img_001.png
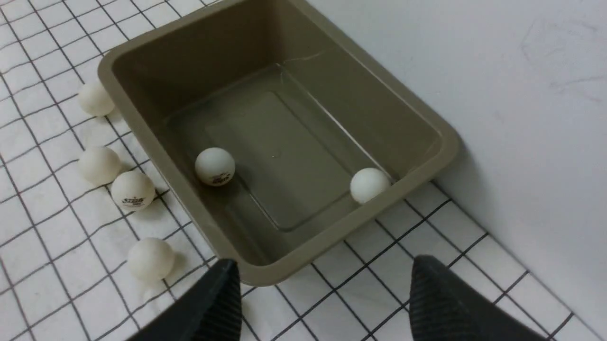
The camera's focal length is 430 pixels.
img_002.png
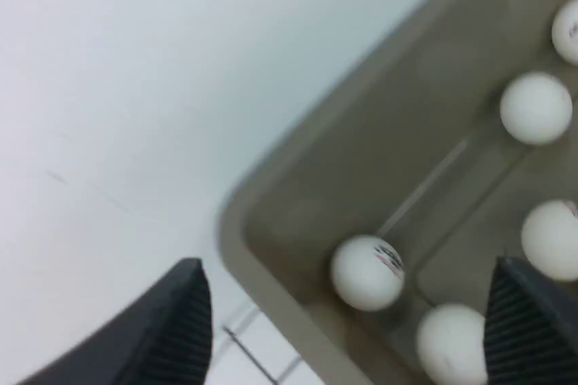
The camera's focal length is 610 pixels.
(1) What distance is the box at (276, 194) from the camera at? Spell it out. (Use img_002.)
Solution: Thirty-one centimetres
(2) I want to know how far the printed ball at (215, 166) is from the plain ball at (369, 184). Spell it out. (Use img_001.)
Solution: Fifteen centimetres
